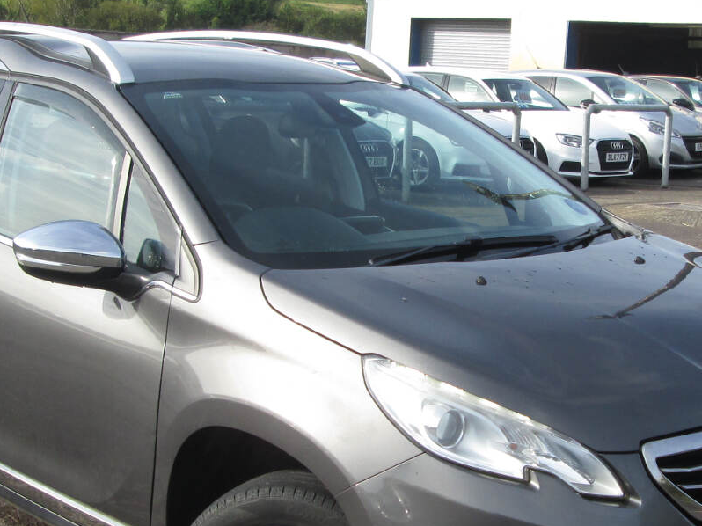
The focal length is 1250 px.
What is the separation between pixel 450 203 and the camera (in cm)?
384

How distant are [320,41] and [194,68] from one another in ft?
4.71

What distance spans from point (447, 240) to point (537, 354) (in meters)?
0.79

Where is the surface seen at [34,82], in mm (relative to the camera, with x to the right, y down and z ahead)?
(-963, -550, 3944)

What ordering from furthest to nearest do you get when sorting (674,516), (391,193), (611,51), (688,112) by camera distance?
(611,51)
(688,112)
(391,193)
(674,516)

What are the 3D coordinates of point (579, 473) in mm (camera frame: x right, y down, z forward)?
(482, 445, 2586)

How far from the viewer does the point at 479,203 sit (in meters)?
3.91

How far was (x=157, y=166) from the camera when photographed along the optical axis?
3.43m

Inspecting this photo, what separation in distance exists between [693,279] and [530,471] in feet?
4.00

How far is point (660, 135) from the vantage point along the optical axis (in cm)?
1863

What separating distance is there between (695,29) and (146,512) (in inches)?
1315

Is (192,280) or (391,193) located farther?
(391,193)

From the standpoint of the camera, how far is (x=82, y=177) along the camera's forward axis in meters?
3.64

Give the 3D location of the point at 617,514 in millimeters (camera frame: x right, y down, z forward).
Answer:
(558, 526, 2558)

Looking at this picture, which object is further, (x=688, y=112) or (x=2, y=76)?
(x=688, y=112)

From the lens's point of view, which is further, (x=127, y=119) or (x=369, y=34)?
(x=369, y=34)

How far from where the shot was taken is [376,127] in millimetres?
3999

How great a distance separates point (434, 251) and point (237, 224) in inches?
21.1

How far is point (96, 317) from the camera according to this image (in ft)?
11.1

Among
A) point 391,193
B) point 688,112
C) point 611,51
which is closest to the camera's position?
point 391,193

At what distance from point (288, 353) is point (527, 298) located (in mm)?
639

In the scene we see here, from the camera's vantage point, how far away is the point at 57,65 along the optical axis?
390 centimetres

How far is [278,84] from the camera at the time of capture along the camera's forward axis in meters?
4.02
